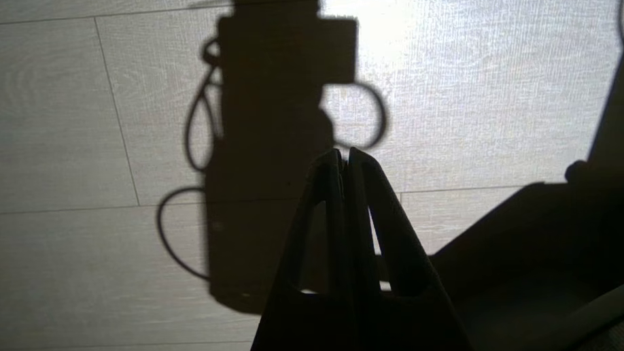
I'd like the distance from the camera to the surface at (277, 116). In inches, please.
about 18 inches
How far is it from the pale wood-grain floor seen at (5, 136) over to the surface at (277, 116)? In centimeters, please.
about 29 centimeters
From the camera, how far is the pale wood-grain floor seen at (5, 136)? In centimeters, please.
about 46 centimeters
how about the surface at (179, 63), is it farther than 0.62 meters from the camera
no
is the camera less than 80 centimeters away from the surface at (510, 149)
yes
